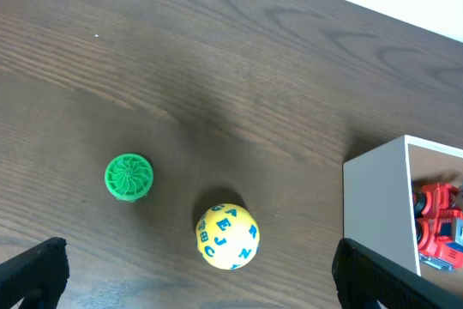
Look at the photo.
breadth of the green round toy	51 mm
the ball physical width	62 mm
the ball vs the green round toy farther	The green round toy
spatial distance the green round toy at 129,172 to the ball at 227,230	123 mm
